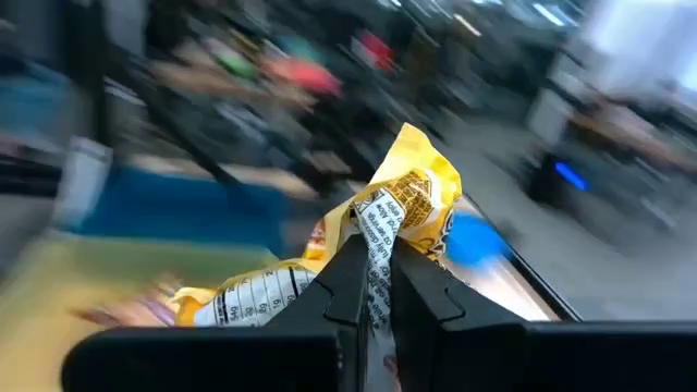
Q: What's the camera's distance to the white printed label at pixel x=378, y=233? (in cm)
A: around 9.5 cm
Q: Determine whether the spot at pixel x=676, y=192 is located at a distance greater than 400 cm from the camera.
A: no
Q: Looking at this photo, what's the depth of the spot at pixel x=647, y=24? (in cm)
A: around 326.9 cm
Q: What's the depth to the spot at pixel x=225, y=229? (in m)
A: around 0.583 m
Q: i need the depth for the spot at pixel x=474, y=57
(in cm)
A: around 426.4 cm
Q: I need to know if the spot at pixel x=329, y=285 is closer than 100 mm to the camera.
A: yes
